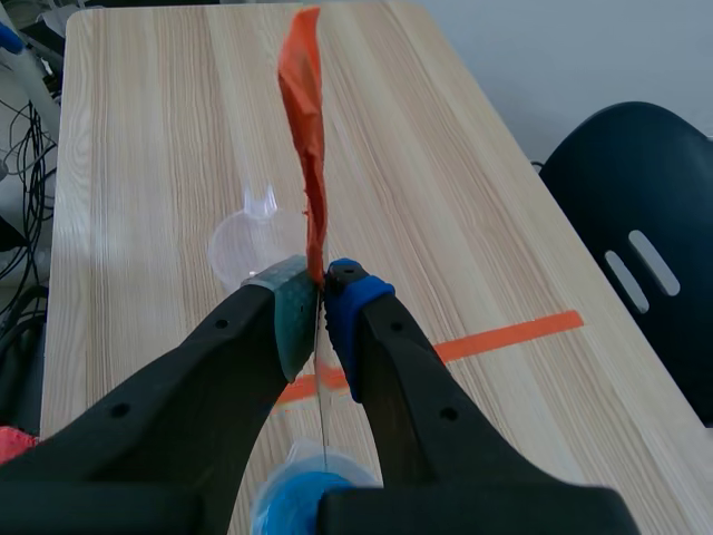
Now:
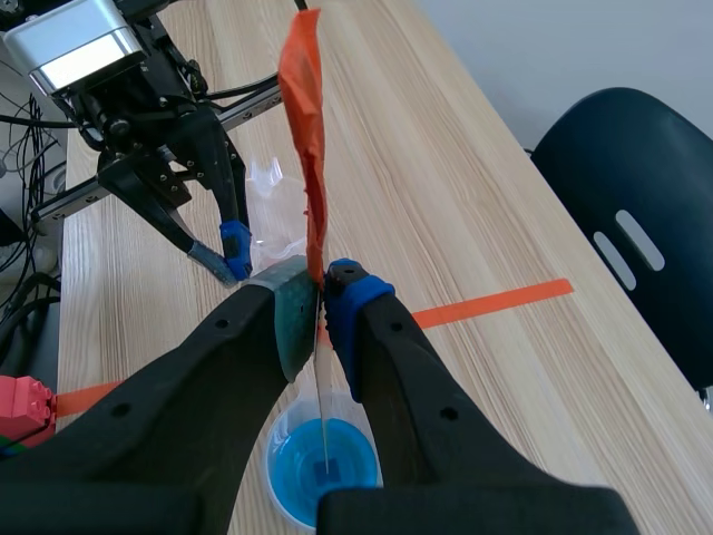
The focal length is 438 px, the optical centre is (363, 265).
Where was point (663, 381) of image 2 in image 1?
[677, 425]
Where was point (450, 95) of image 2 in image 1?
[457, 107]
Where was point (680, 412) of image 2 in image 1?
[695, 460]
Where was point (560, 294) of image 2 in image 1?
[570, 328]
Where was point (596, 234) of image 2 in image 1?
[608, 253]
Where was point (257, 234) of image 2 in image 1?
[253, 263]
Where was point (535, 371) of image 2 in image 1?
[541, 414]
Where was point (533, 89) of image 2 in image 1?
[544, 94]
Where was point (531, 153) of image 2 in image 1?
[541, 166]
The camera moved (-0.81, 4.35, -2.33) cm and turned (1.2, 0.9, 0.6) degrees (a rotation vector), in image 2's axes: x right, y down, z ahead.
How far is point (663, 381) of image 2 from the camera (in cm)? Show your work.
Match in image 1: (677, 425)
Lens distortion: small
With the camera's turn undone = (677, 425) rotated by (-1.2, -0.9, -0.6) degrees = (671, 430)
Parallax in y = 430 - 381 = 49 px
Pixels from centre = 430 - 265 = 165 px
Depth = (focal length × move down - pixels from centre × move ahead) / parallax = (438 × 4.35 - 165 × (-2.33)) / 49 = (1905.3 - (-384.45)) / 49 = 2289.75 / 49 = 46.7 cm
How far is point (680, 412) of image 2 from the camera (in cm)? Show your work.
Match in image 1: (695, 460)
Lens distortion: small
With the camera's turn undone = (695, 460) rotated by (-1.2, -0.9, -0.6) degrees = (689, 465)
Parallax in y = 465 - 412 = 53 px
Pixels from centre = 465 - 265 = 200 px
Depth = (focal length × move down - pixels from centre × move ahead) / parallax = (438 × 4.35 - 200 × (-2.33)) / 53 = (1905.3 - (-466)) / 53 = 2371.3 / 53 = 44.7 cm
